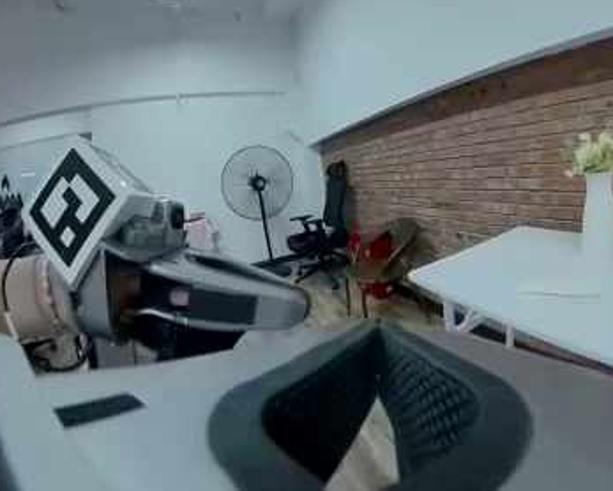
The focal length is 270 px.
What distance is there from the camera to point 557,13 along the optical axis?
0.418 m

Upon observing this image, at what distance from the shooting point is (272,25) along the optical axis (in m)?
2.865

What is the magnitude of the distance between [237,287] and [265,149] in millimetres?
3034

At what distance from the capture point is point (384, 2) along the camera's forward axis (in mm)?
1237

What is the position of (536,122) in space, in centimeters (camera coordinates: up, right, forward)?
(48.1, 93.2, 75.4)

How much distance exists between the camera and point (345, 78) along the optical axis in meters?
1.944

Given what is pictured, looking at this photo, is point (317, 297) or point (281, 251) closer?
point (317, 297)

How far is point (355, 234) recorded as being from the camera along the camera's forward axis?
7.627ft

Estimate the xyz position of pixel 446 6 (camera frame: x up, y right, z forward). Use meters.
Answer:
(1.147, 0.617, 0.837)

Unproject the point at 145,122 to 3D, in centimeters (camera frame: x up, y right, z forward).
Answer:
(132.5, -195.9, 285.1)

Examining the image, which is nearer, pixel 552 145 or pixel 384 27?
pixel 552 145

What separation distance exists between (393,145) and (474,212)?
839mm

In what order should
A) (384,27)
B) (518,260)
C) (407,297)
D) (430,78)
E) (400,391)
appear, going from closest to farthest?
(400,391), (518,260), (430,78), (384,27), (407,297)

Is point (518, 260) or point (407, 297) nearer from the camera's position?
point (518, 260)

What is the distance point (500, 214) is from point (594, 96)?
0.688 metres

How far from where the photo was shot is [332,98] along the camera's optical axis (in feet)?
7.349

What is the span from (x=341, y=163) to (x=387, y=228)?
1.002 metres

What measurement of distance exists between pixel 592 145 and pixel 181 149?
138.56 inches

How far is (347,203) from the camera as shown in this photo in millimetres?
2764

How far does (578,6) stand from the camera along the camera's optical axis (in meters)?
0.340

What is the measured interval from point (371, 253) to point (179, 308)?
1994 mm

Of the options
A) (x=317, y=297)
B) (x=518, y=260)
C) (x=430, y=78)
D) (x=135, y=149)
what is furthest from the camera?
(x=135, y=149)

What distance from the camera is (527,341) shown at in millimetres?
1069
